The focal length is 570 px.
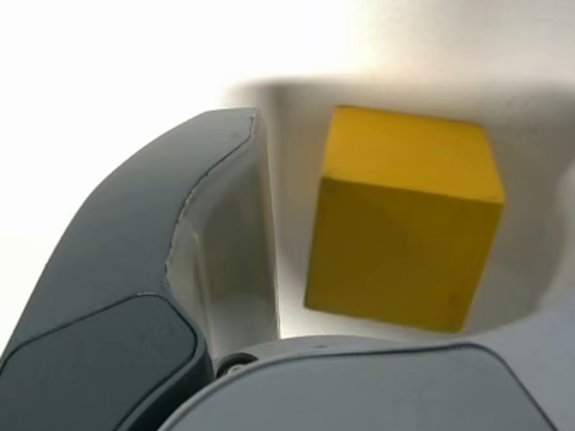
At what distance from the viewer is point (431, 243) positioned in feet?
0.41

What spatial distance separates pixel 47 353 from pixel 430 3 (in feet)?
0.39

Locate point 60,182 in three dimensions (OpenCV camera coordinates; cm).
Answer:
(-7.7, -1.1, 18.9)

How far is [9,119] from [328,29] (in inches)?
4.24

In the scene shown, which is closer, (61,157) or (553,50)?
(553,50)

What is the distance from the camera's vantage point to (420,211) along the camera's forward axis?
0.12m

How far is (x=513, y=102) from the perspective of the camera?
15.1cm

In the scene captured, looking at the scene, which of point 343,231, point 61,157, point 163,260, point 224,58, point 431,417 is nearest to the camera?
point 431,417

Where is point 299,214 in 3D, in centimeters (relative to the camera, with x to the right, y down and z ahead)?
(0.4, -0.1, 18.1)

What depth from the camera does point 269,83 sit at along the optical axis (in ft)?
0.52

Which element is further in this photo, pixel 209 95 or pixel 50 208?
pixel 50 208

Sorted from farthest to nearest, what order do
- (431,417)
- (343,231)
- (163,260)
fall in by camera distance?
(343,231) > (163,260) > (431,417)

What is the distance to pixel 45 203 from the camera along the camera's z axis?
0.20 m

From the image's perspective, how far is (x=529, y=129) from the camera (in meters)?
0.15

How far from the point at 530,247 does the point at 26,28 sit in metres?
0.16

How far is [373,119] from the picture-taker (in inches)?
5.96

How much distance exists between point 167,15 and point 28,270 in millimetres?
121

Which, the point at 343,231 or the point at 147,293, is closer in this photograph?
the point at 147,293

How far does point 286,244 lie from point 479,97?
7.6 centimetres

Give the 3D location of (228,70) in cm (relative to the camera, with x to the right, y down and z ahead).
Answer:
(-1.7, -4.1, 15.7)

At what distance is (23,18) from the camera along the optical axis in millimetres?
157

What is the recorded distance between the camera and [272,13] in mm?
146
